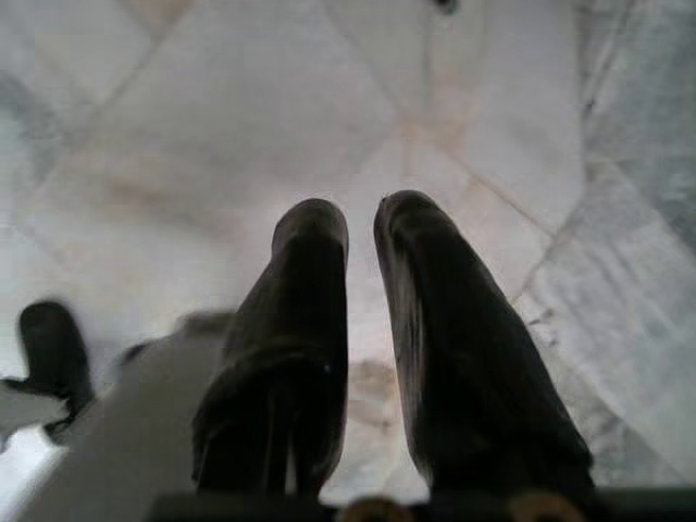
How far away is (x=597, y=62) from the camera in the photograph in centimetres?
73.8

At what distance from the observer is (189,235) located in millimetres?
633

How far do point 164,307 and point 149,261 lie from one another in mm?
68

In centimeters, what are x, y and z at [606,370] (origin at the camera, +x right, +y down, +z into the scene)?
(44.3, 19.4, 75.0)

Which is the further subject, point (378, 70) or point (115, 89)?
point (378, 70)

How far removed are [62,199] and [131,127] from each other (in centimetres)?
13.4

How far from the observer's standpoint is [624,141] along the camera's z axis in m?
0.738

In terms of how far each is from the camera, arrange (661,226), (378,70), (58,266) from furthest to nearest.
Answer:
(661,226)
(378,70)
(58,266)

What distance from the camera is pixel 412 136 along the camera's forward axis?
683mm

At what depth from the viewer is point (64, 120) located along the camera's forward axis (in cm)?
60.2

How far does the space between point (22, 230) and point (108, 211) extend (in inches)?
4.33

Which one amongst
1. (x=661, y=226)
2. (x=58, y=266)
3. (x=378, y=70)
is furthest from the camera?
(x=661, y=226)

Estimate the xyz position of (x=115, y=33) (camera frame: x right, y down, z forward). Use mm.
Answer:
(-322, -312, 619)

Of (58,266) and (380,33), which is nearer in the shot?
(58,266)

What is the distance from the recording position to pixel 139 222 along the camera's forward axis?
0.620m

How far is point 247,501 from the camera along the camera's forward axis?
0.062m

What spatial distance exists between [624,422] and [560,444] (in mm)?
865

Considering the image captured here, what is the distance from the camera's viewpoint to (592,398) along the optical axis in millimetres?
750

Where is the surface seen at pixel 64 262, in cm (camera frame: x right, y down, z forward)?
(-38.5, 0.9, 60.4)

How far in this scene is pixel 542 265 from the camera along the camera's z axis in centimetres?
71.9

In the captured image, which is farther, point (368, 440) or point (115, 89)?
point (368, 440)

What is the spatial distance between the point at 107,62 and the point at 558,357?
824 millimetres
